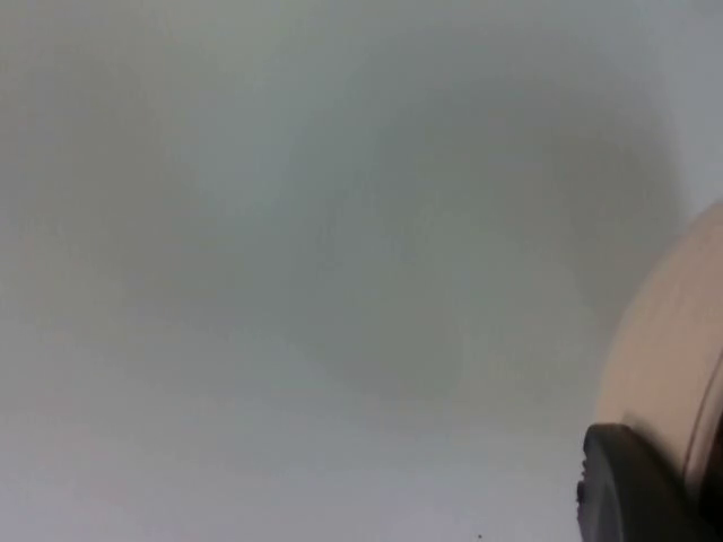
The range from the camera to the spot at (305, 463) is 239 millimetres.
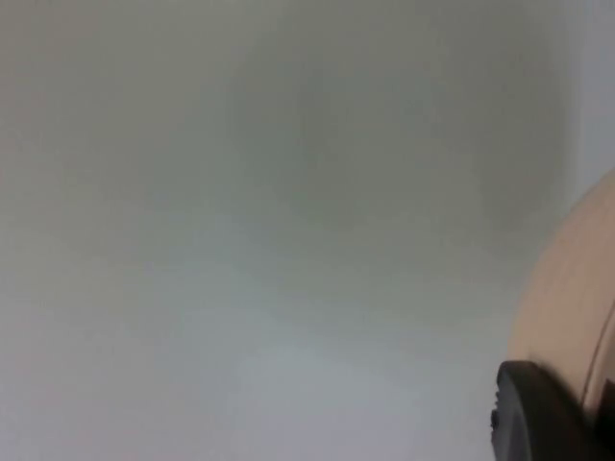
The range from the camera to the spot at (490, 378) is 257 millimetres.
